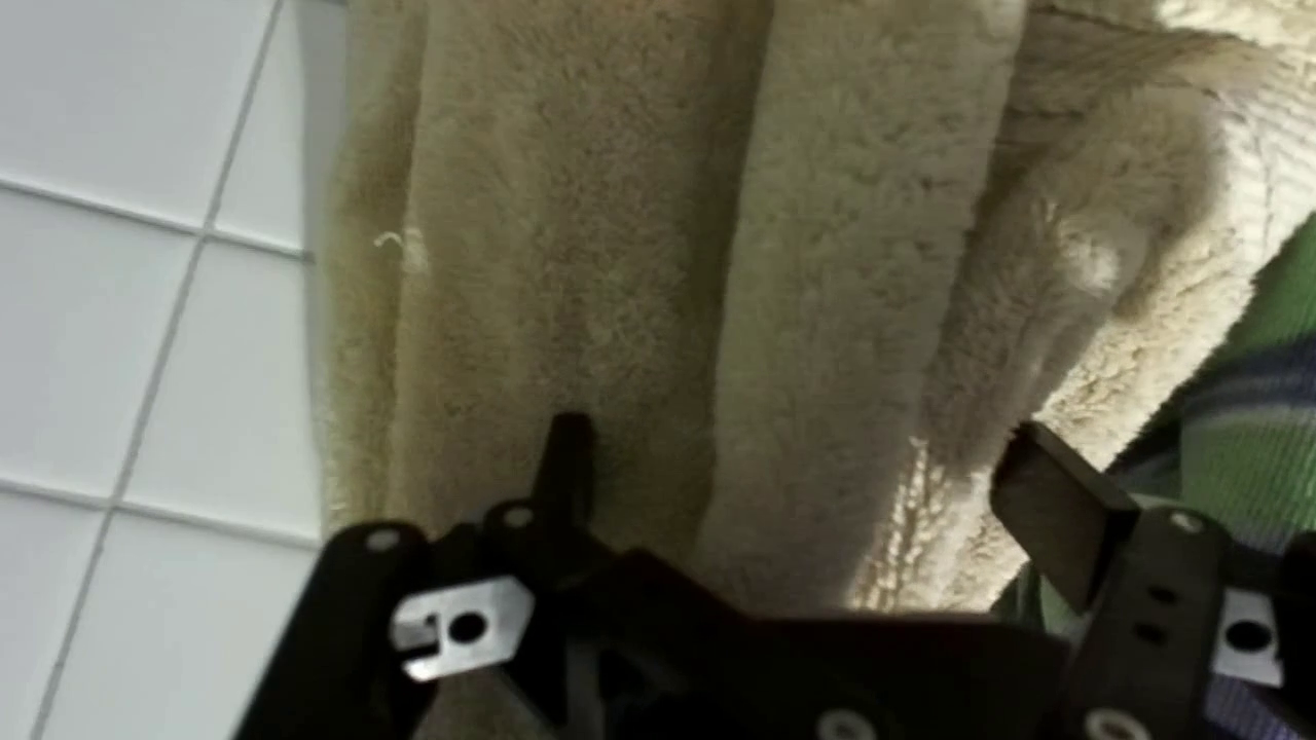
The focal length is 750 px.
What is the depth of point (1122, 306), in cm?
13.0
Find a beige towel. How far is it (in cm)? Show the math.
Location: (577, 226)
Edges: (320, 307), (1244, 307)
Size in pixels = 1244 - 320 = 924 px
Real size: about 18.3 cm
Depth = focal length * real size / size in pixels = 750 * 18.3 / 924 = 14.9 cm
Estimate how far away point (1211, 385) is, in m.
0.144
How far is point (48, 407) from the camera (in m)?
0.187
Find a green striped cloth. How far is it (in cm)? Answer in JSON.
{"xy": [1250, 464], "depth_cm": 13.7}
